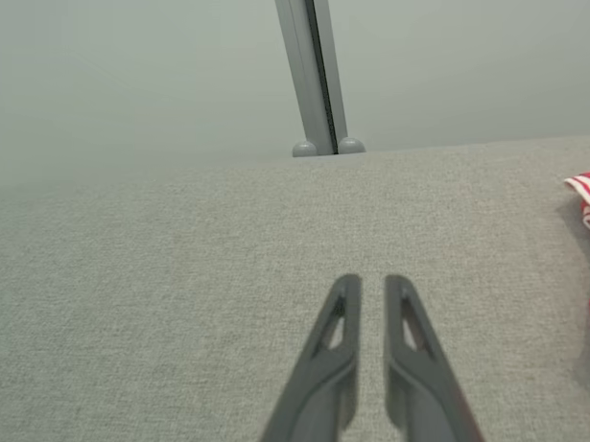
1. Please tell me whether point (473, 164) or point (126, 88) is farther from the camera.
point (126, 88)
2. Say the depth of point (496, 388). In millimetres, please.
188 millimetres
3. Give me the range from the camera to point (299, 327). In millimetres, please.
244 millimetres
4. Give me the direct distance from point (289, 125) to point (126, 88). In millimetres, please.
242 millimetres
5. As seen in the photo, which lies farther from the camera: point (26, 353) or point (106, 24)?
point (106, 24)
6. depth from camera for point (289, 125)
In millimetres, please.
723 millimetres
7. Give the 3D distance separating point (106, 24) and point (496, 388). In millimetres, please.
700 millimetres
